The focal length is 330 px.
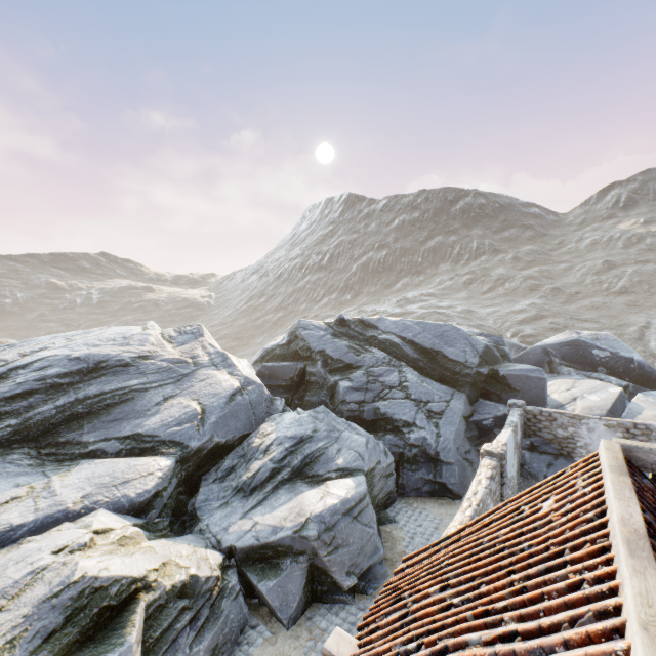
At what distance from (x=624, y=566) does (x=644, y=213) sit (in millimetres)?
106546

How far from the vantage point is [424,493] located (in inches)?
539

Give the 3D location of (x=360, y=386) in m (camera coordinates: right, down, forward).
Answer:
(1.64, 3.00, 16.70)

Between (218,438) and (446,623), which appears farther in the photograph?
(218,438)

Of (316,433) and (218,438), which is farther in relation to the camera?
(316,433)

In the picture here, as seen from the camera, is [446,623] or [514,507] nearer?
[446,623]

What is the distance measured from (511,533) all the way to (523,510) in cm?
56

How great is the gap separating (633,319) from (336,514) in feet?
165

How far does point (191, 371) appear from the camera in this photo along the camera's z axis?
50.6 feet

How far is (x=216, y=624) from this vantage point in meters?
7.59

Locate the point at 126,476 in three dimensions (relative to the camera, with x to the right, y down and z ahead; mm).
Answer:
(-5915, 4350, 9633)

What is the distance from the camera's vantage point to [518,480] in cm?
1410

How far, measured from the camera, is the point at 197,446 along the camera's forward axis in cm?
1148

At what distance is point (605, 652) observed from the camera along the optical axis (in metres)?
2.09

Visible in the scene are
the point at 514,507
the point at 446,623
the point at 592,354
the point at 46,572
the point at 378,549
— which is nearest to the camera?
the point at 446,623

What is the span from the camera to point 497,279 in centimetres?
6341

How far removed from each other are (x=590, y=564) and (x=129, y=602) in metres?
7.73

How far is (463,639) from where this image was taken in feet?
10.3

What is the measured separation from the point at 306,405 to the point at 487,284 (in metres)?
56.1

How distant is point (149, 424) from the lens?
12.1 meters

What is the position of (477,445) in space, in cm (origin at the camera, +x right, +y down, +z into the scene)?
(737, 580, 1620)

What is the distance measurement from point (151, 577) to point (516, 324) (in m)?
46.3

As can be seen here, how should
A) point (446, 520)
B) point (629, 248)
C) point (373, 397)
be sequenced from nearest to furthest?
point (446, 520)
point (373, 397)
point (629, 248)
